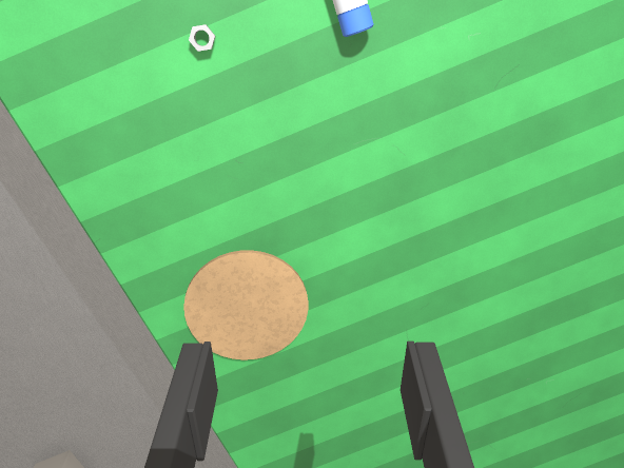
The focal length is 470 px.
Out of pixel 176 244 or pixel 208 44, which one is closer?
pixel 208 44

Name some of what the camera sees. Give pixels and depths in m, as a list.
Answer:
- coaster [246,305]: 0.335 m
- nut [193,39]: 0.265 m

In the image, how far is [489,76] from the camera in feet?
0.983

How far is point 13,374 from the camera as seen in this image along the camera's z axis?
4.476ft

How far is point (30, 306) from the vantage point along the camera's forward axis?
129.1cm

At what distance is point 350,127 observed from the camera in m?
0.301

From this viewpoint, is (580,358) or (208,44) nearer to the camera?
(208,44)

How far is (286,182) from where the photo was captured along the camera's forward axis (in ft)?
1.015

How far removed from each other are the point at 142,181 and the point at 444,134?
0.643ft

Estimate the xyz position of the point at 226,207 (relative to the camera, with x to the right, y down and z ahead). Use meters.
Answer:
(-0.056, -0.018, 0.310)

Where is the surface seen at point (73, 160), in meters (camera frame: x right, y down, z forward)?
(-0.145, -0.045, 0.288)

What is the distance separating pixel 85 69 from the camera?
270 mm

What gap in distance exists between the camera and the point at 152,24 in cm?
26.6

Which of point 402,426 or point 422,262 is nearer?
point 422,262

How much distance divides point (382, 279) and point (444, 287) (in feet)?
0.161

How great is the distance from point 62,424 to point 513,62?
1.613m

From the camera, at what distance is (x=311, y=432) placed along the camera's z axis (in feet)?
1.286

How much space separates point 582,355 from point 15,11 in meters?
0.467
